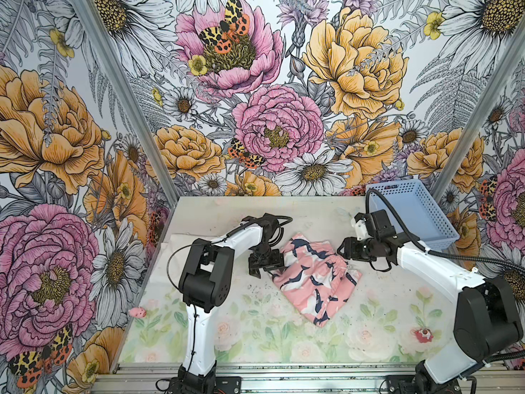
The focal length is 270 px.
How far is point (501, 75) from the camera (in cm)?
84.6
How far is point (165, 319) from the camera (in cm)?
88.6
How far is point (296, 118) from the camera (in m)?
0.985
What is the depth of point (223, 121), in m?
0.989
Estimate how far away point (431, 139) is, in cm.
105.6
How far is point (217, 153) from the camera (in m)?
1.095
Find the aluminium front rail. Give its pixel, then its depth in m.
(266, 389), 0.768 m
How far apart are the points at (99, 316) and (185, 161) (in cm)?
63.6
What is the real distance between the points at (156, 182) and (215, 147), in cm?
29.4
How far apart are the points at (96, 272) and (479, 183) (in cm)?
128.4
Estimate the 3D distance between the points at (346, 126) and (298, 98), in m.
0.209
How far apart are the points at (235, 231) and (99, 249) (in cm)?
44.3
